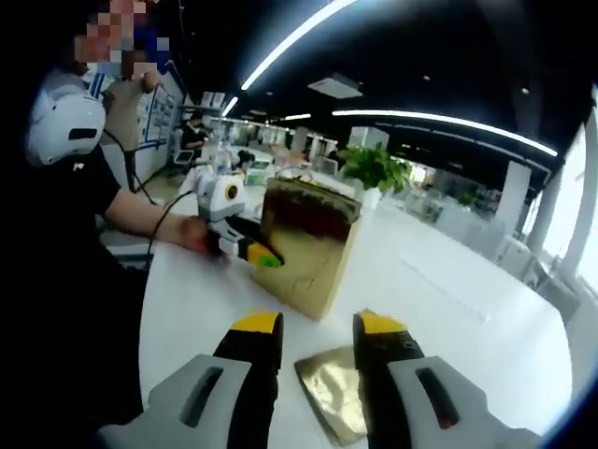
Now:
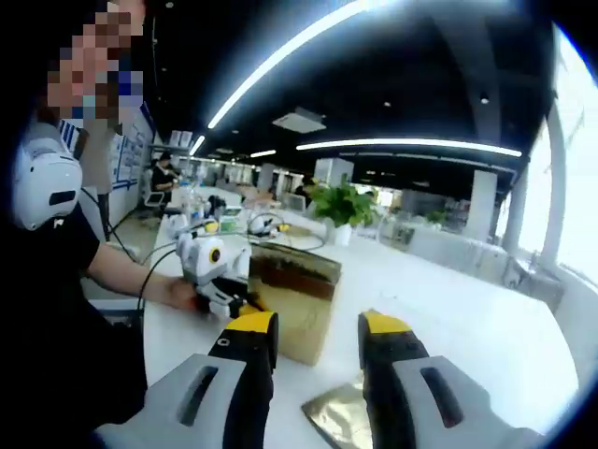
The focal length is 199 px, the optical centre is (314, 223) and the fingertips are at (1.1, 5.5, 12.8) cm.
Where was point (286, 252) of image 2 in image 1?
[304, 186]
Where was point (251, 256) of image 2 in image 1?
[267, 190]
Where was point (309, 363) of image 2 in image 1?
[314, 317]
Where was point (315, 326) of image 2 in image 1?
[324, 277]
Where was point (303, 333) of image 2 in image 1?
[310, 283]
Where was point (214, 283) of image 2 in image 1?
[227, 221]
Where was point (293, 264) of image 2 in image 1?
[310, 198]
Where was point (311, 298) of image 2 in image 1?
[324, 241]
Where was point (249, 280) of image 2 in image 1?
[263, 218]
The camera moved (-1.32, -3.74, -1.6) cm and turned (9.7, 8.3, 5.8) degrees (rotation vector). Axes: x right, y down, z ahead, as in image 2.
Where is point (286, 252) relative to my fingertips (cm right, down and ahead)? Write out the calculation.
In image 1: (304, 186)
Lens distortion: small
With the camera's turn undone = (304, 186) rotated by (-9.7, -8.3, -5.8) degrees = (273, 222)
Shift in y = 222 − 252 = -30 px
Pixels from centre = 222 − 223 = -1 px
Depth = (focal length × move down − pixels from centre × move ahead) ÷ shift = (199 × (-3.74) − (-1) × (-1.6)) ÷ (-30) = (-744.26 − 1.6) ÷ (-30) = -745.86 ÷ (-30) = 24.9 cm
Right of the camera = (x − centre x) × depth ÷ focal length = (286 − 314) × 24.9 ÷ 199 = -3.5 cm
Down from the camera = (y − centre y) × depth ÷ focal length = (252 − 223) × 24.9 ÷ 199 = 3.6 cm
Offset = (right, down, depth) − fingertips = (-3.5, 3.6, 24.9) − (1.1, 5.5, 12.8) = (-4.6, -1.9, 12.1) cm
Would the fingertips close on that exact spot? no
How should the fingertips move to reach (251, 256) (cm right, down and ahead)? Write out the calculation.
In image 1: (267, 190)
Lens distortion: too large to triangulate
Depth by eye ≈ 25.9 cm
Right of the camera ≈ -8.6 cm
Down from the camera ≈ 4.5 cm
Offset = (right, down, depth) − fingertips = (-8.6, 4.5, 25.9) − (1.1, 5.5, 12.8) = (-9.7, -1.0, 13.1) cm
Would the fingertips close on that exact spot? no
